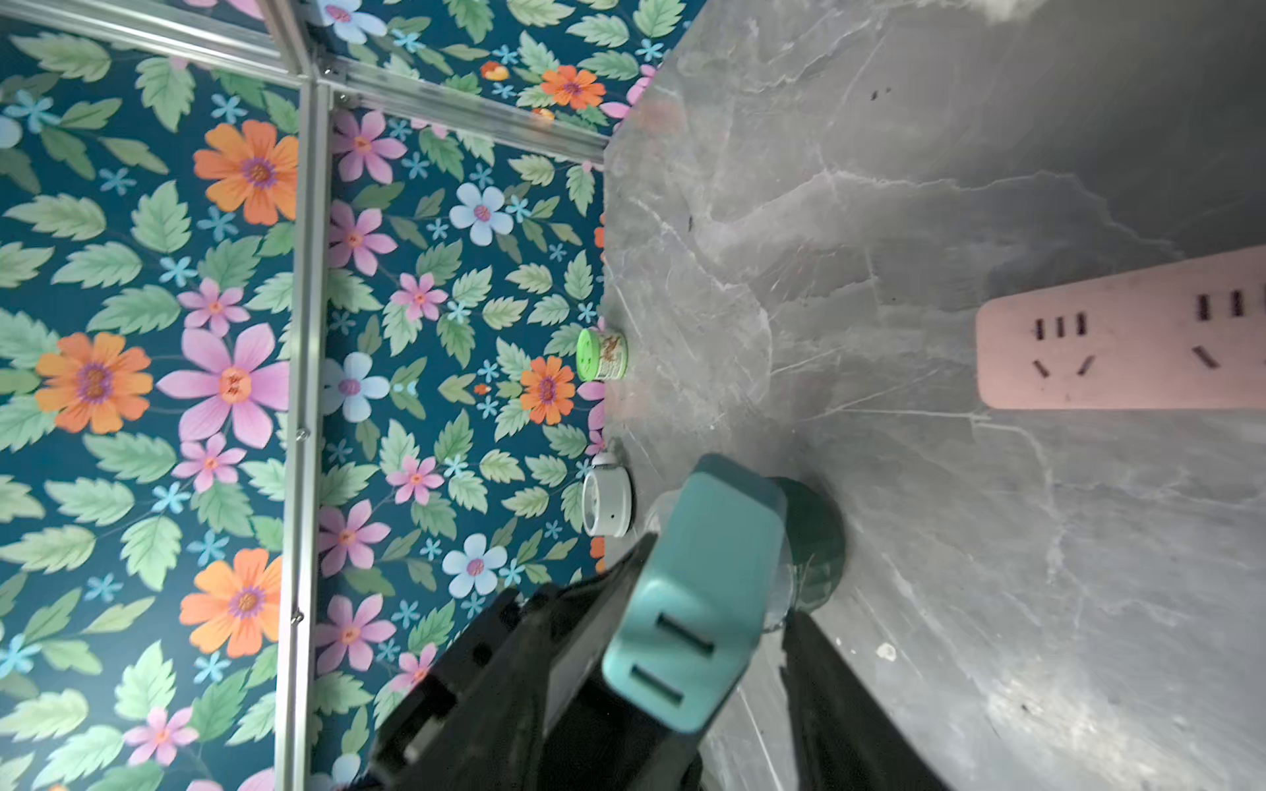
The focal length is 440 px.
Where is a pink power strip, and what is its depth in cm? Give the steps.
Position in the image: (1149, 339)
Edge pixels: (1121, 274), (1122, 408)
Span in pixels = sqrt((1122 - 1121)^2 + (408 - 274)^2) = 134 px
Actual span ≈ 4.3 cm
Distance = focal length * actual span / span in pixels = 440 * 4.3 / 134 = 14.1 cm
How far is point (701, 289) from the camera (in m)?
0.436
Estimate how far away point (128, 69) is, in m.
0.498
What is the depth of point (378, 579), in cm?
62.2
